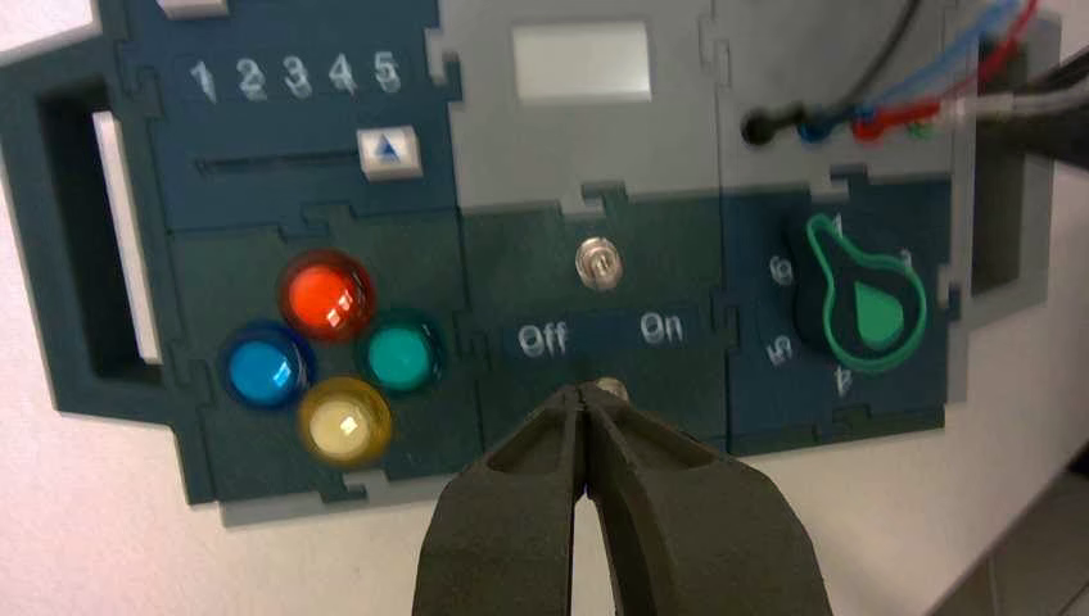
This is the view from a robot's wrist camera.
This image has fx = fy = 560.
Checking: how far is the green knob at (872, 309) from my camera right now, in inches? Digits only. 8.1
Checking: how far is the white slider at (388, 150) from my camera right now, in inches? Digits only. 7.2
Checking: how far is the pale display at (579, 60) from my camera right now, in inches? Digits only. 7.9
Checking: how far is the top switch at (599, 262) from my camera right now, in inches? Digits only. 8.3
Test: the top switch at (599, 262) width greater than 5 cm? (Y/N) N
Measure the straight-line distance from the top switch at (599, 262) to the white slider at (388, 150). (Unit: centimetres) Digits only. 8.4
